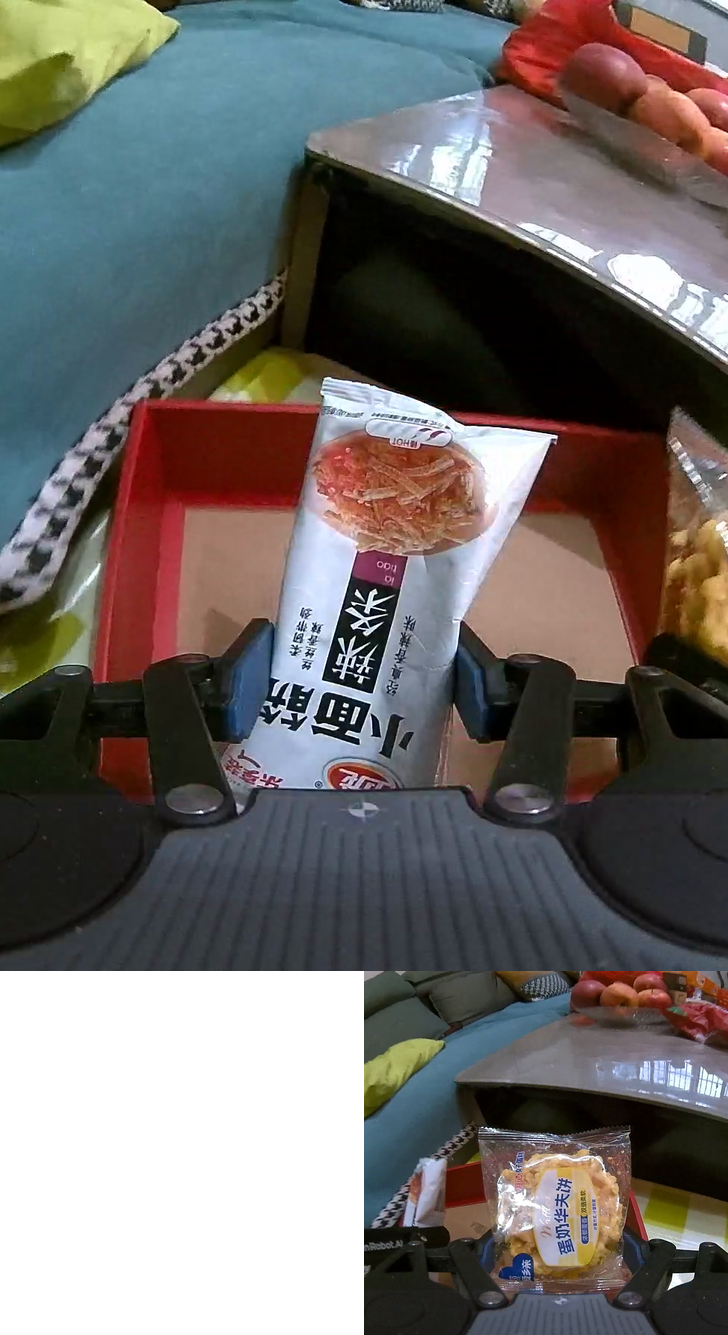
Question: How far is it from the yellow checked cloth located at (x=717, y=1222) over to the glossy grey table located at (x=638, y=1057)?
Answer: distance from the yellow checked cloth located at (x=717, y=1222) to the glossy grey table located at (x=638, y=1057) is roughly 24.7 cm

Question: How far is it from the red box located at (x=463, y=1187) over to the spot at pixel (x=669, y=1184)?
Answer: distance from the red box located at (x=463, y=1187) to the spot at pixel (x=669, y=1184) is roughly 28.5 cm

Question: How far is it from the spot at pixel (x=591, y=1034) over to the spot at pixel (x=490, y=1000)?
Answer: distance from the spot at pixel (x=591, y=1034) to the spot at pixel (x=490, y=1000) is roughly 87.0 cm

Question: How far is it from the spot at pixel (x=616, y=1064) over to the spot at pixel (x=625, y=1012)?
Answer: distance from the spot at pixel (x=616, y=1064) to the spot at pixel (x=625, y=1012) is roughly 16.8 cm

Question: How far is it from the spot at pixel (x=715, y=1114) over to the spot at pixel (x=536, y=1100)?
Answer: distance from the spot at pixel (x=715, y=1114) to the spot at pixel (x=536, y=1100) is roughly 20.8 cm

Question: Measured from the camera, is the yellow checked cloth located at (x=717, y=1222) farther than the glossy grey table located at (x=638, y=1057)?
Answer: No

